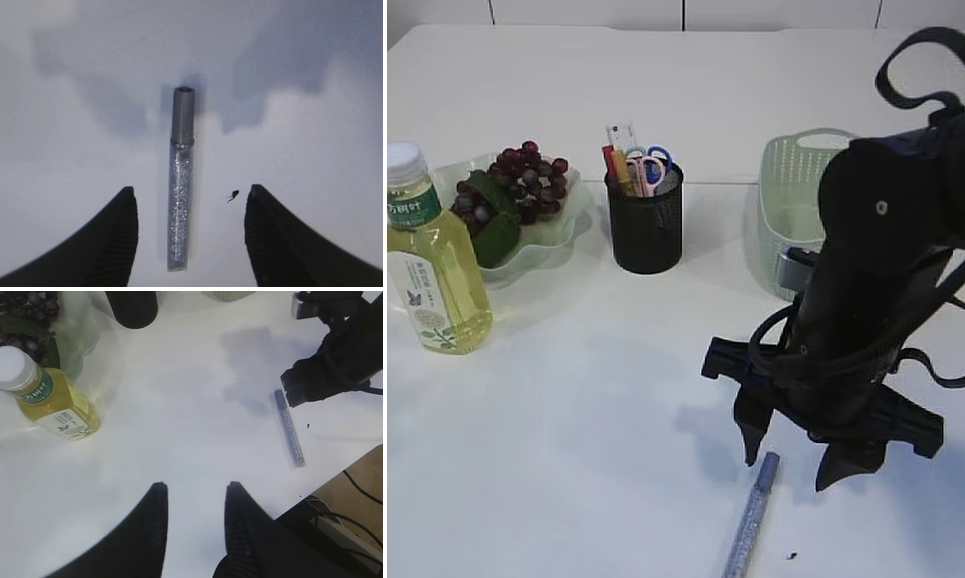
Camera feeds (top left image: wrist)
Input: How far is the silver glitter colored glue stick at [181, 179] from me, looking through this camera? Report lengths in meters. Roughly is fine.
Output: 0.17 m
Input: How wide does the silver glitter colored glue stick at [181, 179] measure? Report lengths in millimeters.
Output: 14 mm
